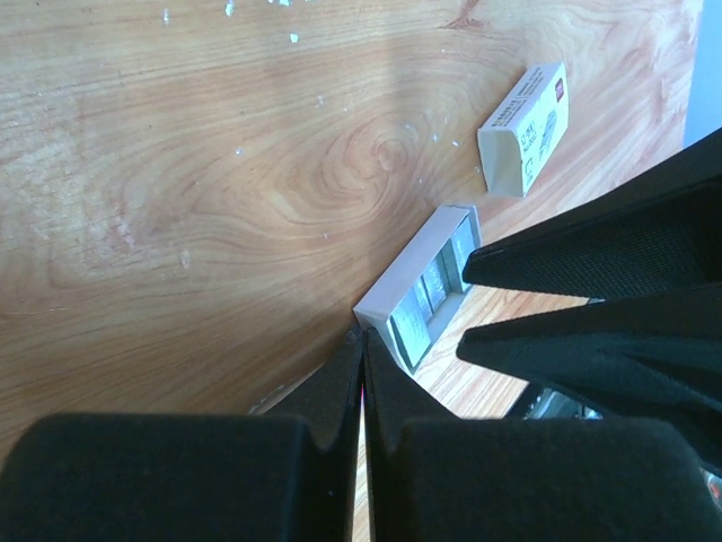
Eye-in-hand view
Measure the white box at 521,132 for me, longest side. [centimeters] Approximately 6.1 cm.
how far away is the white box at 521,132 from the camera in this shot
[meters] Somewhere near 0.181 m.
